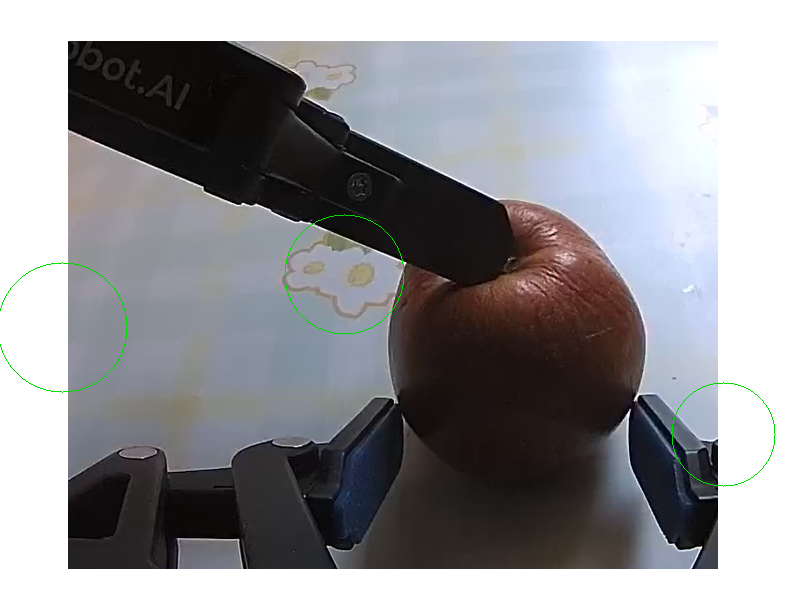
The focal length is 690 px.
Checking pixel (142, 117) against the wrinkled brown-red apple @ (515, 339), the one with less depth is pixel (142, 117).
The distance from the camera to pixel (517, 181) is 25.3 cm.
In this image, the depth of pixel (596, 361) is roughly 12.0 cm.
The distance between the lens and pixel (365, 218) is 12.5 cm.
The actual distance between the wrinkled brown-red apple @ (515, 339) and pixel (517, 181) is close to 14.7 cm.
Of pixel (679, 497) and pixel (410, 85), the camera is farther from pixel (410, 85).
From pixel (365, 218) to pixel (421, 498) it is 8.4 cm.
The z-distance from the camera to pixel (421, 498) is 17.6 cm.
